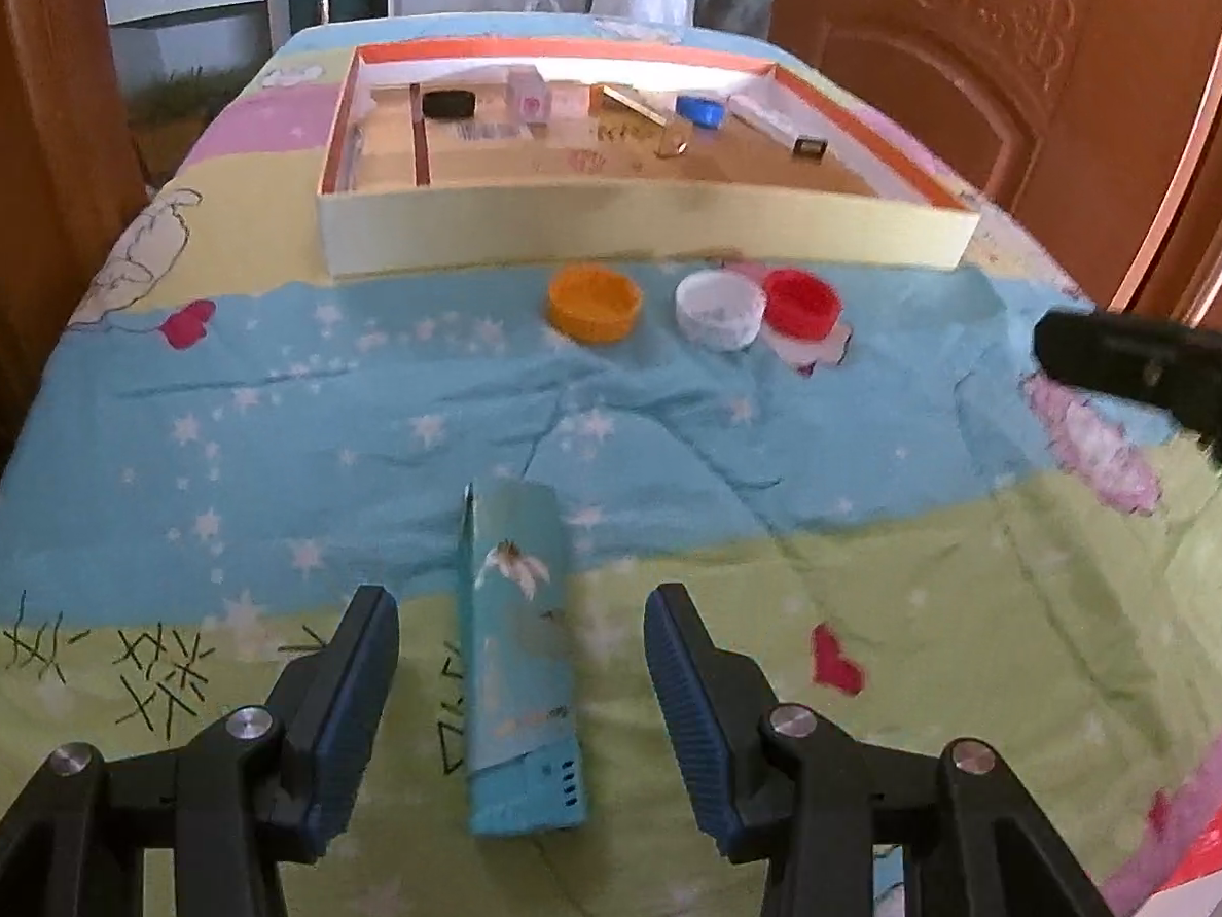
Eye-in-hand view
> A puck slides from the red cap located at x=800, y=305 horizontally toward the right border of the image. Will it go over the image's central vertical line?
no
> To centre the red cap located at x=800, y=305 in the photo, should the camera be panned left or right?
right
